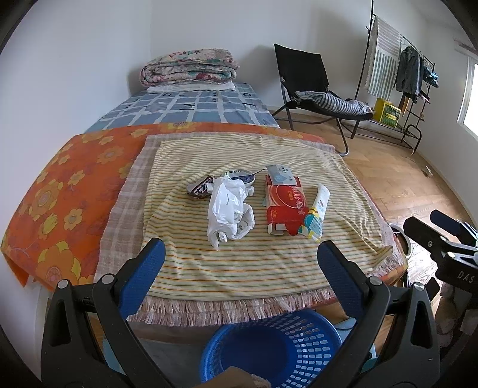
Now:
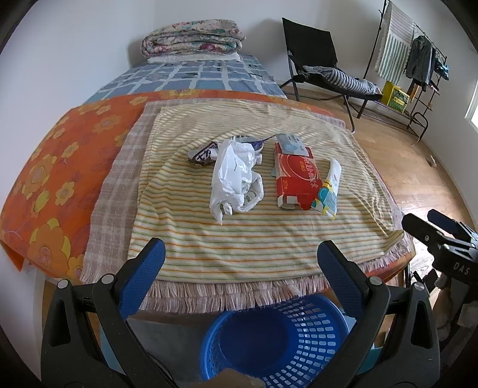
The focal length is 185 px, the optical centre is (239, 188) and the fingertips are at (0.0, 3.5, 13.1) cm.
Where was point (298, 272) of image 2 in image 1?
[288, 290]
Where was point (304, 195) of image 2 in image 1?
[291, 222]
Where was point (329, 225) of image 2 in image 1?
[316, 247]
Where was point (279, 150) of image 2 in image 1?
[269, 182]
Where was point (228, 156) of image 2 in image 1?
[221, 193]
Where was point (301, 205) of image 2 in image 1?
[289, 231]
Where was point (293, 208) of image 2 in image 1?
[282, 234]
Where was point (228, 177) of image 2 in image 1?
[221, 211]
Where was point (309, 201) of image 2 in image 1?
[296, 227]
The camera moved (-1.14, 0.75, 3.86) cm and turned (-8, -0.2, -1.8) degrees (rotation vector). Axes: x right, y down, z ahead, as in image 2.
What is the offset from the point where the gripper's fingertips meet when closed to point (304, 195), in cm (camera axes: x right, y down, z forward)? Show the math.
Same point in image 1: (291, 222)
Lens distortion: small
Corrected for the turn = (291, 222) rotated by (8, 0.2, 1.8) degrees = (290, 197)
Parallax in x = 290 - 304 = -14 px
Pixels from centre = 290 - 239 = 51 px
Depth = (focal length × move right - pixels from centre × move ahead) / parallax = (185 × (-1.14) - 51 × 3.86) / (-14) = (-210.9 - 196.86) / (-14) = -407.76 / (-14) = 29.1 cm
Right of the camera ≈ 10.6 cm
Down from the camera ≈ 1.2 cm
From the fingertips = (right, down, depth) - fingertips = (10.6, 1.2, 29.1) - (0.0, 3.5, 13.1) = (10.6, -2.3, 16.0) cm
Between the fingers? no
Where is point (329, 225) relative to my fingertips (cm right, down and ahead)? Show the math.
Same point in image 1: (316, 247)
Lens distortion: too large to triangulate
Depth by eye ≈ 28.4 cm
Right of the camera ≈ 15.2 cm
Down from the camera ≈ 6.3 cm
From the fingertips = (right, down, depth) - fingertips = (15.2, 6.3, 28.4) - (0.0, 3.5, 13.1) = (15.2, 2.8, 15.3) cm
Between the fingers? no
